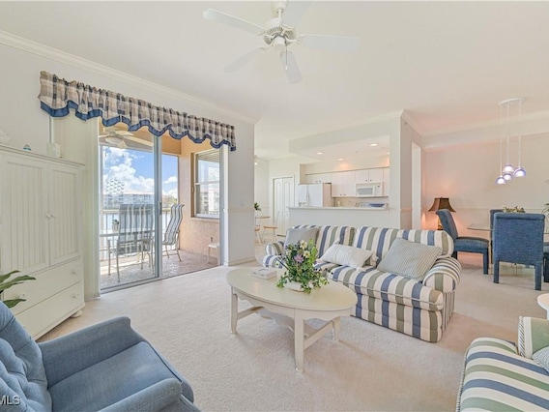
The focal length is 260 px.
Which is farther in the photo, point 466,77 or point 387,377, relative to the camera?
point 466,77

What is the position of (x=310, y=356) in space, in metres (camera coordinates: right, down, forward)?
(0.27, 1.15, 1.99)

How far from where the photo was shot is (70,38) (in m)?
2.44

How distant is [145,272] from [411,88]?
4660 millimetres

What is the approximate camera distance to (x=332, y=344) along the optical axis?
7.07 ft

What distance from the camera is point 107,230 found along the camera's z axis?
3.39 m

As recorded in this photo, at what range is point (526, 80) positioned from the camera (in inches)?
137

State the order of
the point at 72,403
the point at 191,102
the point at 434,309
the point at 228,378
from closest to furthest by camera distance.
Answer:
the point at 72,403 < the point at 228,378 < the point at 434,309 < the point at 191,102

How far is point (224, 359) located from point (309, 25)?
113 inches

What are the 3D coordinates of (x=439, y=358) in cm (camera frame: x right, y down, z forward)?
(123, 114, 200)

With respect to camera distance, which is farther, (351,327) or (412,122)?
(412,122)

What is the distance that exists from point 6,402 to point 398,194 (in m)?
4.86

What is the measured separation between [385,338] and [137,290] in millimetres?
2970

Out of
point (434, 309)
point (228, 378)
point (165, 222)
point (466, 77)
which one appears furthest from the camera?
point (165, 222)

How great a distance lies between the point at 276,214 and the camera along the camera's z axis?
9.04 metres

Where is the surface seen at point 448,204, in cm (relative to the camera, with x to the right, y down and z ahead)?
(383, -3, 591)

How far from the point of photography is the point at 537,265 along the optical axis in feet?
11.6

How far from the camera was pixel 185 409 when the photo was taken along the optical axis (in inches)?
37.6

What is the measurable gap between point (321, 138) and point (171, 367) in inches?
208

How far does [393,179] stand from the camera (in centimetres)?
463

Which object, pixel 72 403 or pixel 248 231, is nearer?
pixel 72 403

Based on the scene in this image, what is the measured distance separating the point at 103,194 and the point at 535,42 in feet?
16.5

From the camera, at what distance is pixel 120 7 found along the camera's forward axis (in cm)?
204
